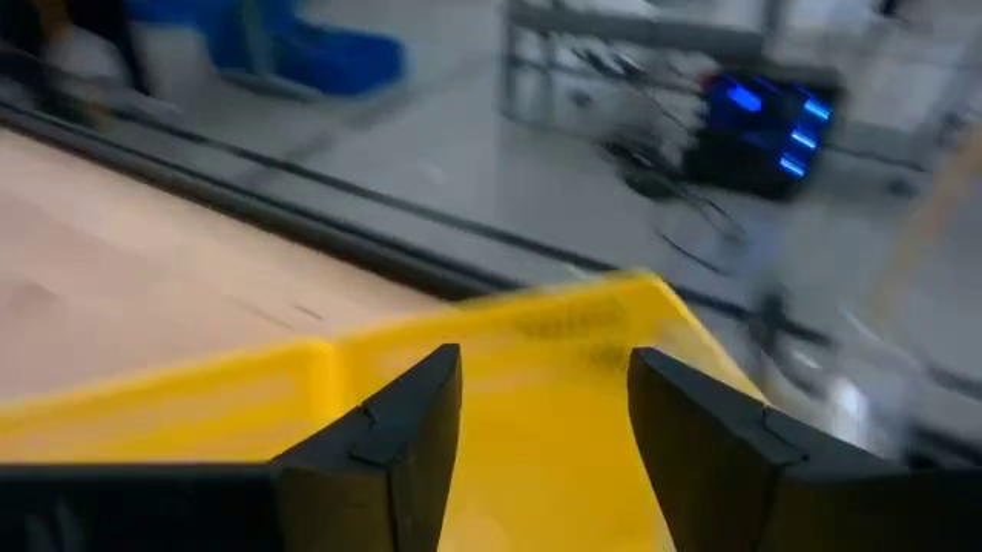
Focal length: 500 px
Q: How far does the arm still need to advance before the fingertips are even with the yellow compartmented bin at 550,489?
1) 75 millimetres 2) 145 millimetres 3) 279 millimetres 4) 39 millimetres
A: 1)
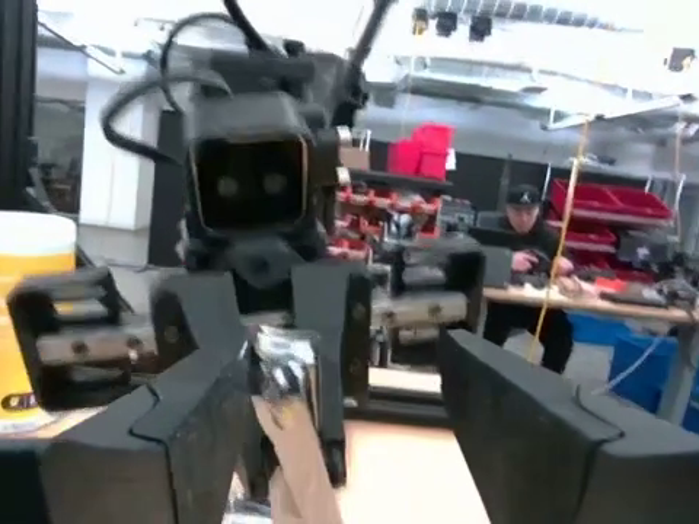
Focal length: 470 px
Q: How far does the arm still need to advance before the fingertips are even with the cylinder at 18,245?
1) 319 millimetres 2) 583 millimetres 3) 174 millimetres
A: 1)
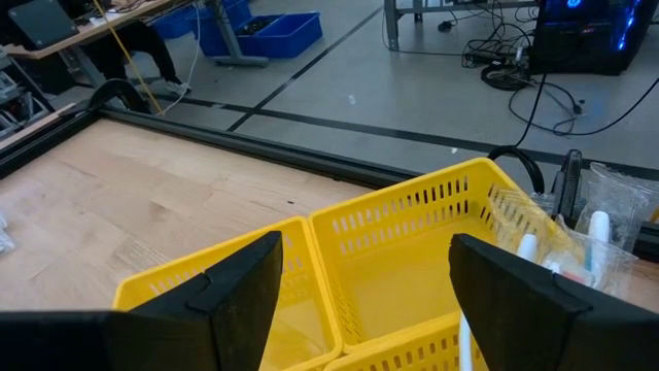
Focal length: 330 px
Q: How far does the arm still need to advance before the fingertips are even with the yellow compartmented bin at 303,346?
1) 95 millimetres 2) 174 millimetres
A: 1)
